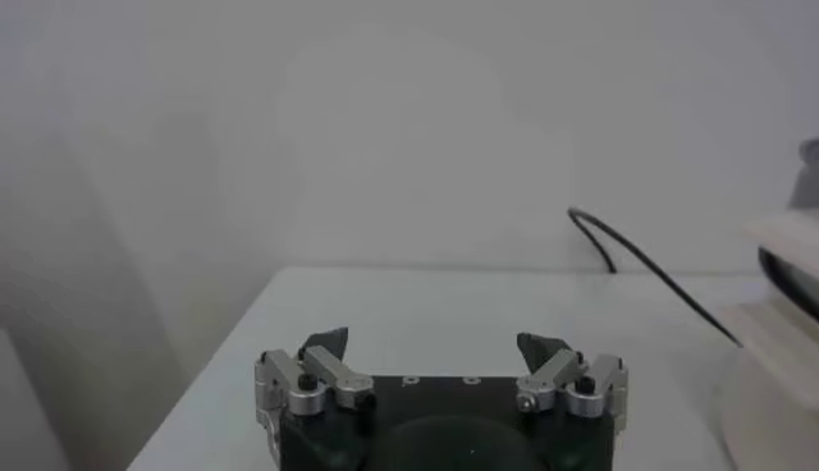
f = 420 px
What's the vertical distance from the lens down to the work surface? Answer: It's 27.6 cm up.
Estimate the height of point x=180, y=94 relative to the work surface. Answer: It's 23.0 cm up.
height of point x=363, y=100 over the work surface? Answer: It's 22.1 cm up.
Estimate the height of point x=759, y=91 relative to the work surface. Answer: It's 23.3 cm up.
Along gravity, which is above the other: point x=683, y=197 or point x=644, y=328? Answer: Point x=683, y=197 is higher.
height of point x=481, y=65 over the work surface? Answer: Its height is 25.9 cm.
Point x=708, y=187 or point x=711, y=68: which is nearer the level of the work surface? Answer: Point x=708, y=187 is lower.
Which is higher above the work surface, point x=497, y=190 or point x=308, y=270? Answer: Point x=497, y=190 is higher.
